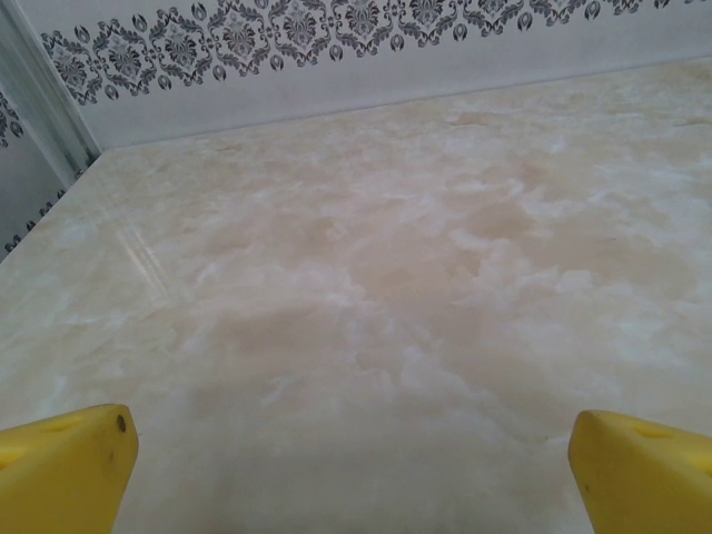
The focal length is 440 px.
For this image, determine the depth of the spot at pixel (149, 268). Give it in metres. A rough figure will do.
Maybe 0.28m.
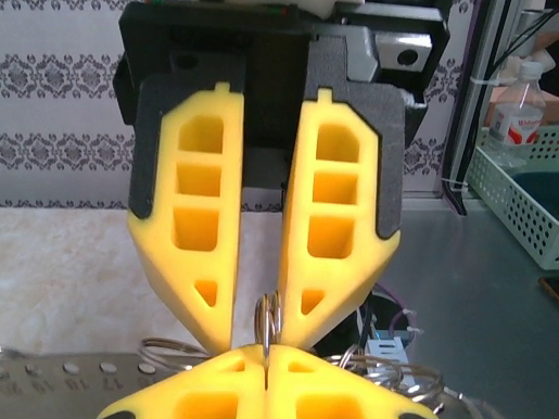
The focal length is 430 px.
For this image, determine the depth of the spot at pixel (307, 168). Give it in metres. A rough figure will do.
Maybe 0.10m.
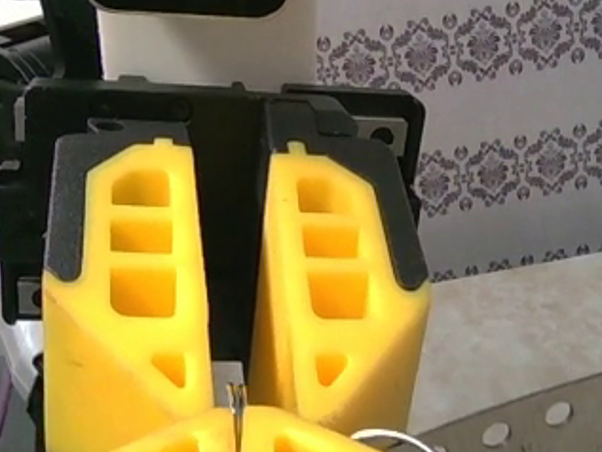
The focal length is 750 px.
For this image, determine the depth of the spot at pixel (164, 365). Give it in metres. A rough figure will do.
Maybe 0.11m.
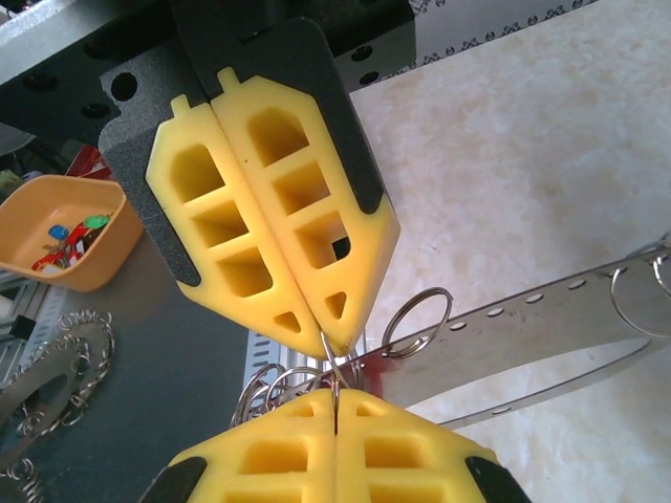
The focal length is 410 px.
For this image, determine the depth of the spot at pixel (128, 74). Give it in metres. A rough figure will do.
Maybe 0.09m.
